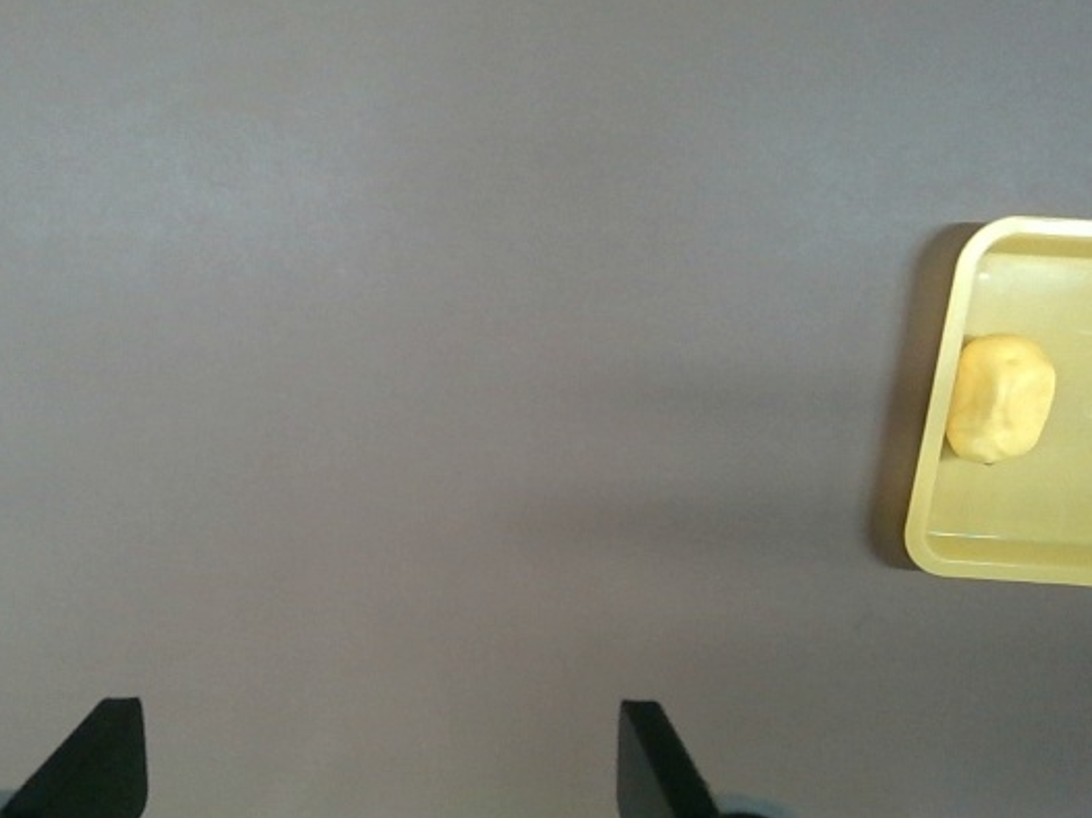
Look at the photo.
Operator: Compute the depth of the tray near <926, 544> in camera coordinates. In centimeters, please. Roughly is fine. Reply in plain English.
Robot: From the viewpoint of this photo, the tray near <926, 544> is 60 cm away.
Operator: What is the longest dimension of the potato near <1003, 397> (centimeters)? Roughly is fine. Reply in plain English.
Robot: The length of the potato near <1003, 397> is about 9 cm.
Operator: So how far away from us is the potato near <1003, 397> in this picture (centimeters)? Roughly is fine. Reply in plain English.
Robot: The potato near <1003, 397> sits 55 cm from the camera.
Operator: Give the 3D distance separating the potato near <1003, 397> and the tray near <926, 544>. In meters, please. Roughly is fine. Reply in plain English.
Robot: The 3D distance between the potato near <1003, 397> and the tray near <926, 544> comes to 0.12 m.
